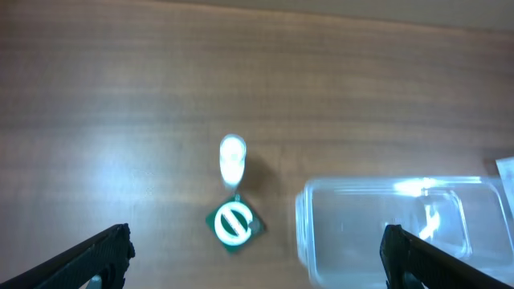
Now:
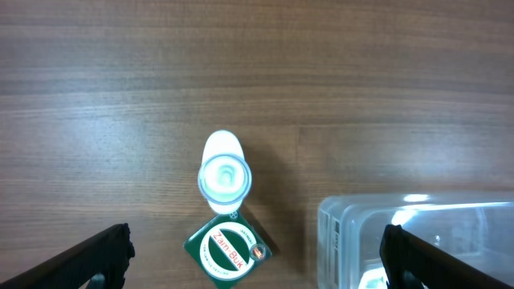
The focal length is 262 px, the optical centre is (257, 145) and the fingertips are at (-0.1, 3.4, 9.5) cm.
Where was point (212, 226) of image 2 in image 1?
[223, 204]
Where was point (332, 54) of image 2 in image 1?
[301, 102]
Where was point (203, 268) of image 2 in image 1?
[216, 234]
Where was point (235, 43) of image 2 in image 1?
[236, 96]
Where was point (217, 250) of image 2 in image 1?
[226, 222]
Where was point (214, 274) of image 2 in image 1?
[224, 239]
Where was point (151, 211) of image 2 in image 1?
[180, 197]
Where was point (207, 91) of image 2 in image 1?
[218, 125]
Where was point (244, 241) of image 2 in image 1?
[244, 217]
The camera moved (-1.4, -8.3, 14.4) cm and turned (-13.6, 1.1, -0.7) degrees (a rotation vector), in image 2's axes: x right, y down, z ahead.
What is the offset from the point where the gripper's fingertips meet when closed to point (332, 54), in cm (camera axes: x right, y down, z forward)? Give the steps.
In image 1: (301, 102)
Lens distortion: small
Corrected for the turn = (301, 102) rotated by (13.6, -1.1, 0.7) degrees = (300, 35)
Shift in x = 300 - 332 = -32 px
Pixels from centre = 300 - 257 = 43 px
Depth = (focal length × move right - pixels from centre × move ahead) / shift = (262 × (-1.4) - 43 × 14.4) / (-32) = (-366.8 - 619.2) / (-32) = -986 / (-32) = 30.8 cm
Right of the camera = (x - centre x) × depth / focal length = (332 - 257) × 30.8 / 262 = 8.8 cm
Down from the camera = (y - centre y) × depth / focal length = (54 - 145) × 30.8 / 262 = -10.7 cm
Offset = (right, down, depth) - fingertips = (8.8, -10.7, 30.8) - (-0.1, 3.4, 9.5) = (8.9, -14.1, 21.3) cm
Between the fingers? no
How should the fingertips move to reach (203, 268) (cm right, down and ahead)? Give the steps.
In image 1: (216, 234)
Lens distortion: small
Corrected for the turn = (216, 234) rotated by (13.6, -1.1, 0.7) degrees = (212, 168)
Shift in y = 168 - 268 = -100 px
Pixels from centre = 168 - 145 = 23 px
Depth = (focal length × move down - pixels from centre × move ahead) / shift = (262 × (-8.3) - 23 × 14.4) / (-100) = (-2174.6 - 331.2) / (-100) = -2505.8 / (-100) = 25.1 cm
Right of the camera ≈ -5.2 cm
Down from the camera ≈ 11.9 cm
Offset = (right, down, depth) - fingertips = (-5.2, 11.9, 25.1) - (-0.1, 3.4, 9.5) = (-5.1, 8.5, 15.6) cm
Between the fingers? no
